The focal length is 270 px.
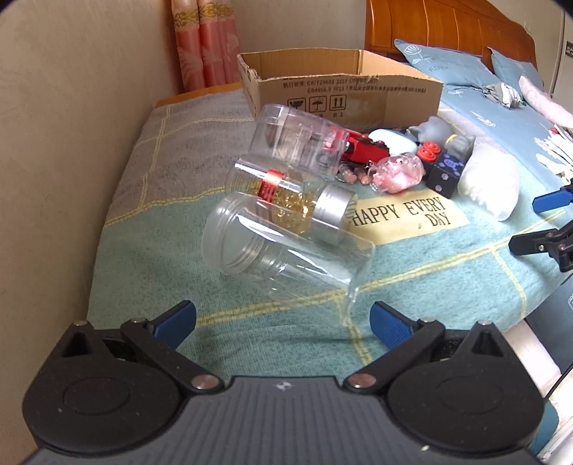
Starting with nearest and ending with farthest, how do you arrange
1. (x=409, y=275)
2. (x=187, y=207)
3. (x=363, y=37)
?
(x=409, y=275), (x=187, y=207), (x=363, y=37)

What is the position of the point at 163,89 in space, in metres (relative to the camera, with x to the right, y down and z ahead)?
(-0.289, -0.366, 0.525)

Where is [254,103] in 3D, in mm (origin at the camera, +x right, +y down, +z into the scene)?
(-33, -158, 278)

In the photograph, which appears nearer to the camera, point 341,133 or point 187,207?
point 341,133

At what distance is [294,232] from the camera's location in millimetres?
148

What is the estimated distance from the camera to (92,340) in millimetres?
70

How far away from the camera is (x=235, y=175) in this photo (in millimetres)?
191

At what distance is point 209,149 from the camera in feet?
0.920

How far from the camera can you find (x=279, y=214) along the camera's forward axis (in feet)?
0.517

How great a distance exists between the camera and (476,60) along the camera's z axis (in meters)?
0.993

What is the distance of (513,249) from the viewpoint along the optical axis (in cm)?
16.9

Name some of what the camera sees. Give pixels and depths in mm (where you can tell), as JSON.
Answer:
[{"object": "open cardboard box", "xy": [341, 89], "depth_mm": 251}, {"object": "clear tub", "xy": [297, 139]}, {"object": "clear empty jar", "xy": [283, 258]}]

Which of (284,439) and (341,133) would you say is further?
(341,133)

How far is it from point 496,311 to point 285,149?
195 millimetres

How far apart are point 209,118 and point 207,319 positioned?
29.0 cm

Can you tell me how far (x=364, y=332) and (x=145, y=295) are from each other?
149 mm

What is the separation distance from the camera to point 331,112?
10.62 inches

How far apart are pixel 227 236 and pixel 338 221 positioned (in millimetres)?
68
